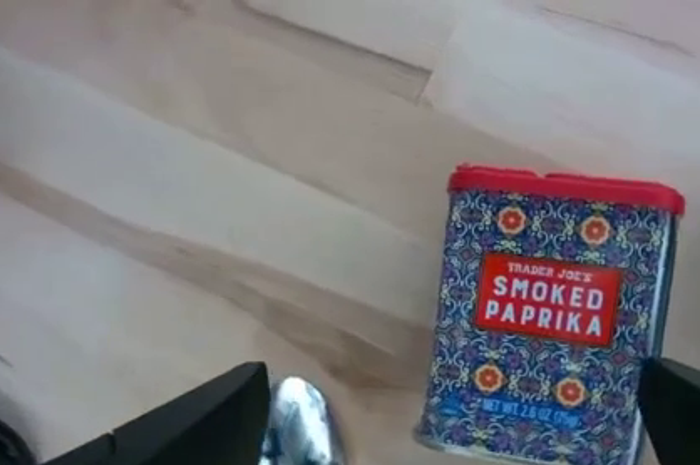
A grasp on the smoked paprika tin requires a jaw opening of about 6.0 cm.
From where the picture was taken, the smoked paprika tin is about 14.8 cm away.
